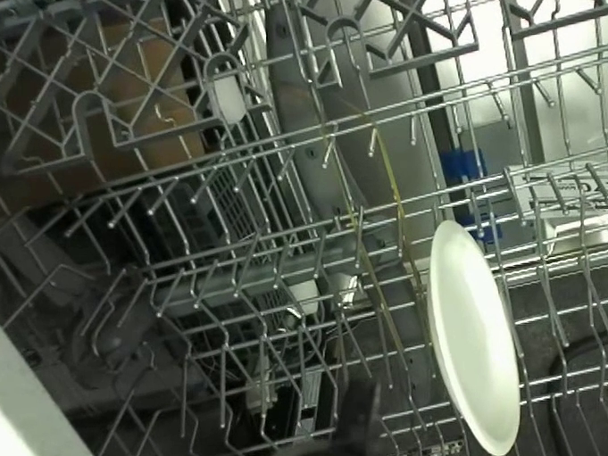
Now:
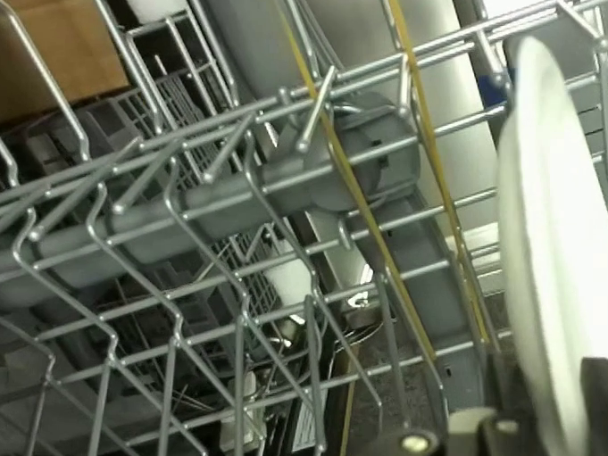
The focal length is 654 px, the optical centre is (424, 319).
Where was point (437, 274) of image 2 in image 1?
[408, 308]
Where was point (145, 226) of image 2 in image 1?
[259, 280]
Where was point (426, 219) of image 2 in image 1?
[404, 280]
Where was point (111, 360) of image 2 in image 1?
[226, 347]
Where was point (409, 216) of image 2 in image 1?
[395, 278]
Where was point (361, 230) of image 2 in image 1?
[369, 284]
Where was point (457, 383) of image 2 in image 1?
[415, 367]
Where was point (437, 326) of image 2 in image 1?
[406, 335]
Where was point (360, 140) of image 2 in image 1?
[373, 242]
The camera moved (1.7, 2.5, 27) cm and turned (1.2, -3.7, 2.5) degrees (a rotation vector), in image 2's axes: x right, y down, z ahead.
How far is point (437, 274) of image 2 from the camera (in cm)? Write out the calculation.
Same point in image 1: (408, 308)
Lens distortion: small
Corrected for the turn = (408, 308) rotated by (-1.2, 3.7, -2.5) degrees = (450, 321)
Disparity in y = 321 − 274 = 47 px
Pixels from centre = 321 − 319 = 2 px
Depth = (focal length × move down − pixels from centre × move ahead) / disparity = (654 × 2.5 − 2 × 27) / 47 = (1635 − 54) / 47 = 1581 / 47 = 33.6 cm
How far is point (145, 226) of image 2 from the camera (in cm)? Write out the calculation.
Same point in image 1: (259, 280)
Lens distortion: small
Corrected for the turn = (259, 280) rotated by (-1.2, 3.7, -2.5) degrees = (302, 300)
Disparity in x = 302 − 145 = 157 px
Pixels from centre = 302 − 424 = -122 px
Depth = (focal length × move right − pixels from centre × move ahead) / disparity = (654 × 1.7 − (-122) × 27) / 157 = (1111.8 − (-3294)) / 157 = 4405.8 / 157 = 28.1 cm
